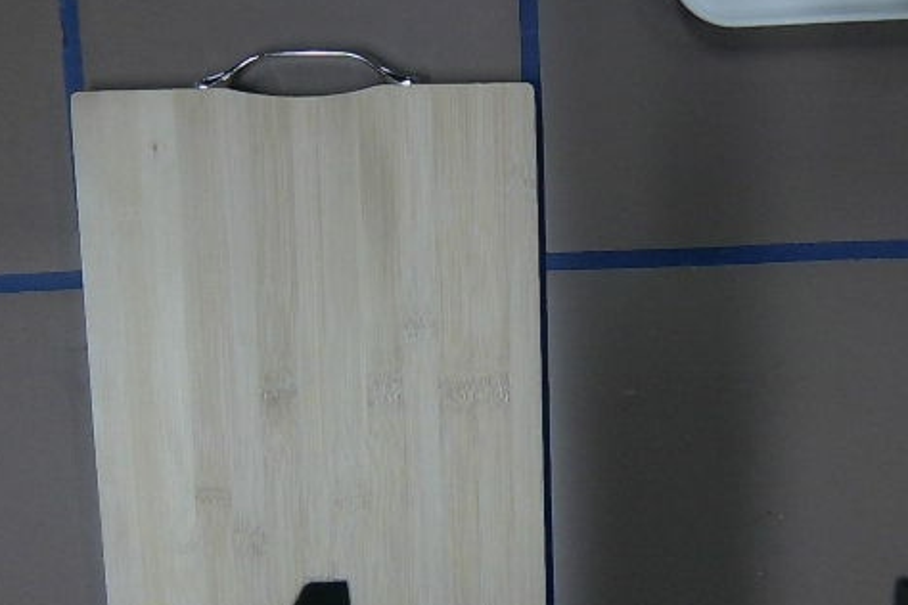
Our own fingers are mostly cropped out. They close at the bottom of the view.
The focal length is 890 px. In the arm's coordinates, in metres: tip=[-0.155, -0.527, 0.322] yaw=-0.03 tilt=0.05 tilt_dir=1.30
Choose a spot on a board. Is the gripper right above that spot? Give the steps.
Board: pixel (313, 267)
Spot straight below the gripper: (566, 351)
Error right in the picture: about -0.132 m
Error up in the picture: about 0.050 m
Picture right, in the arm's axes = (cos(yaw), sin(yaw)) = (cos(-0.03), sin(-0.03)) = (1.000, -0.030)
Picture up, in the arm's axes = (-sin(yaw), cos(yaw)) = (0.030, 1.000)
Move = error right * picture right + error up * picture up = -0.132 * (1.000, -0.030) + 0.050 * (0.030, 1.000) = (-0.131, 0.054) m
Target = tip + move = (-0.155, -0.527) + (-0.131, 0.054) = (-0.286, -0.473) m
Distance to move = sqrt((-0.131)^2 + 0.054^2) = 0.142 m
Lined up (within 0.02 m)? 0.142 >= 0.02, so no
